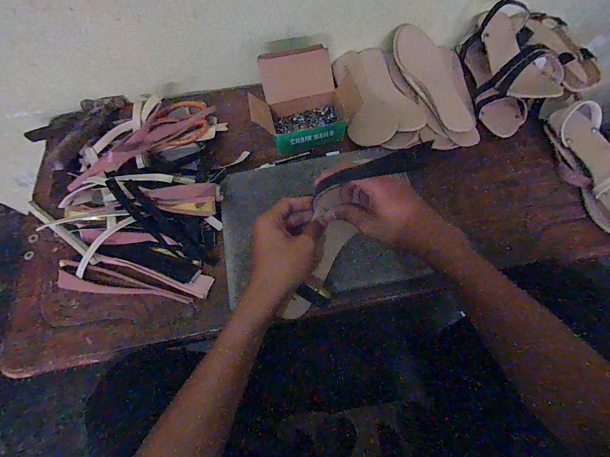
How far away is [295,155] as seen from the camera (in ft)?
1.567

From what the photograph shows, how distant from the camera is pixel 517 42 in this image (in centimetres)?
48.2

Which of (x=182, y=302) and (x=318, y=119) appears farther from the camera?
(x=318, y=119)

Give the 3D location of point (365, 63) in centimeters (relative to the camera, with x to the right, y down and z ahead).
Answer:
(11.4, -31.2, 53.9)

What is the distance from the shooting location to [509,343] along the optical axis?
30.6cm

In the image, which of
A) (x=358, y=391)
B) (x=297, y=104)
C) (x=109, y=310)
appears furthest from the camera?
(x=297, y=104)

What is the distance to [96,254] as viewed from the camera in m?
0.393

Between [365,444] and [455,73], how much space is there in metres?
0.612

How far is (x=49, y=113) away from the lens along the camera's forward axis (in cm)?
55.7

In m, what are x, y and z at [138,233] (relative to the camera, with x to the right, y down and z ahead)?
(-0.234, 0.006, 0.402)

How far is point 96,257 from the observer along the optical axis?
0.393 m

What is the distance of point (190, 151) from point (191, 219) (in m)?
0.125

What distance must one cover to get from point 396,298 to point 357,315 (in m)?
0.055

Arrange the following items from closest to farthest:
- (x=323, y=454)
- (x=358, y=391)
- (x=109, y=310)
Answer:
1. (x=323, y=454)
2. (x=358, y=391)
3. (x=109, y=310)

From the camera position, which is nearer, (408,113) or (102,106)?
(408,113)

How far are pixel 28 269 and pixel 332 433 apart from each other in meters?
0.471

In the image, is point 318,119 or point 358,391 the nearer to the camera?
point 358,391

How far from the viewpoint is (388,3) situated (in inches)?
19.10

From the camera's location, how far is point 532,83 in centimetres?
46.3

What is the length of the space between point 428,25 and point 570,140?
309 millimetres

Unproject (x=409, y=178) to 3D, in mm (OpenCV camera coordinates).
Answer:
(160, -77, 438)

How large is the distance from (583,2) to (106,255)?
1135mm

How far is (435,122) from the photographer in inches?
17.85
